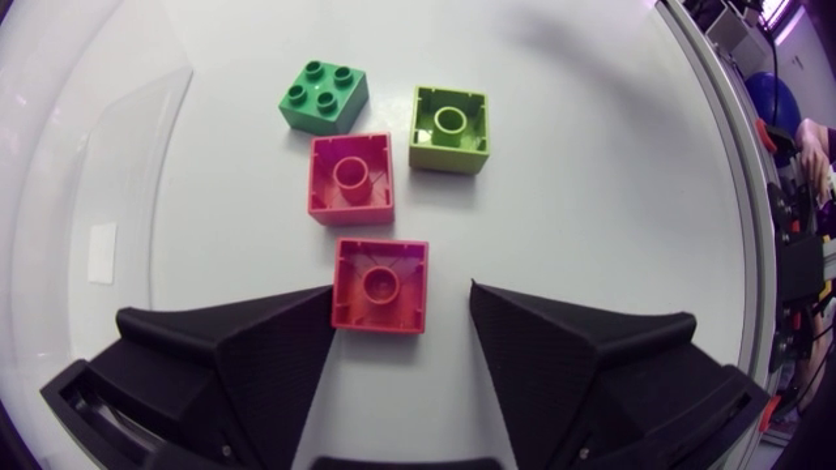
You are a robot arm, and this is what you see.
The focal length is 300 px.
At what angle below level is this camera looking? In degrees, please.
78 deg
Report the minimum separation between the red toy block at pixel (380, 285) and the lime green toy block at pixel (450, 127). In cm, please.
3.4 centimetres
